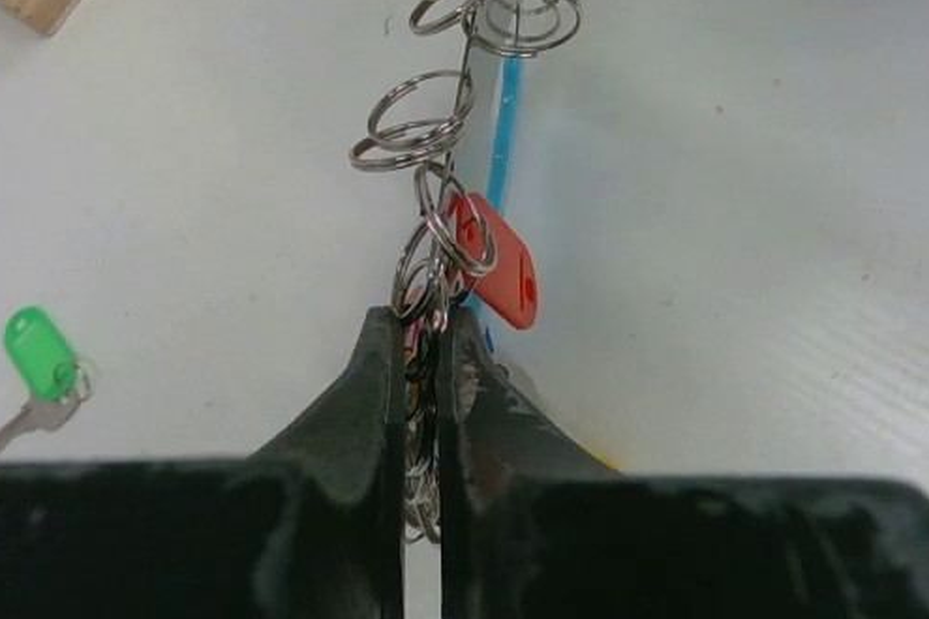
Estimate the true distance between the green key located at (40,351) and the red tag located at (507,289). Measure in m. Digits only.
0.230

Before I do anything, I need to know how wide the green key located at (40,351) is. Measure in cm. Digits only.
2.3

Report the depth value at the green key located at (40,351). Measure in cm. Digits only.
30.2

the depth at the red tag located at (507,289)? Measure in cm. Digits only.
16.5

